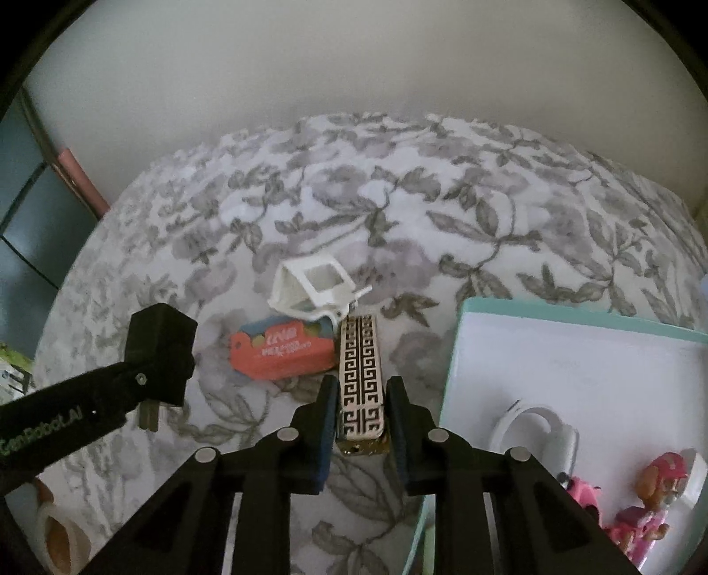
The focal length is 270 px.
Using depth, how far is point <389, 382> from point <403, 511>? In cm, please. -> Approx. 8.1 cm.
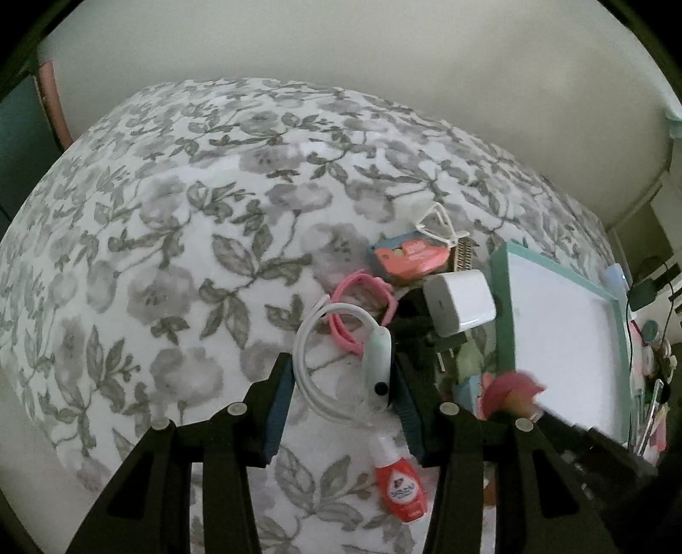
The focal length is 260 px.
Using depth, how far is point <179, 152> from point <195, 93>? In cm, please. -> Approx. 25.0 cm.
